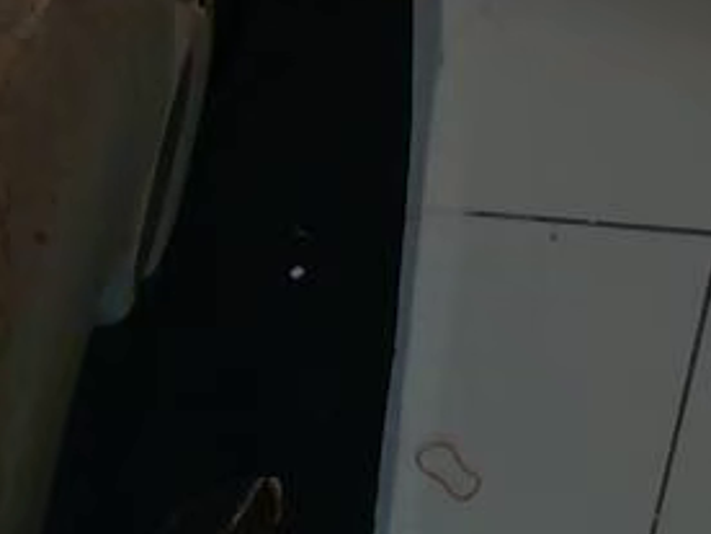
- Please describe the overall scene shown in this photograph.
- The photograph is a dimly lit view of pale tiles with dark joints on the right and a very dark area through the middle. A thin, closed loop lies on the tiles, and a small bright spot stands out against the dark area. Part of a brownish, indistinct form occupies the left side.
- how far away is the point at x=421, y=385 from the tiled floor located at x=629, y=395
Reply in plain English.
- approx 0.140 m
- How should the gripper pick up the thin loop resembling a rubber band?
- It should close its fingertips gently on one edge of the loop, keeping them close to the surface beneath, and then lift slowly.
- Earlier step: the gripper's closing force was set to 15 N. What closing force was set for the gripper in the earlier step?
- 15 N
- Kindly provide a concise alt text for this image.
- A dim view of a dark strip between a brownish form and a pale surface with dark lines.
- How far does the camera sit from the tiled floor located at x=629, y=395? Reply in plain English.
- It's roughly 0.676 m from the lens.
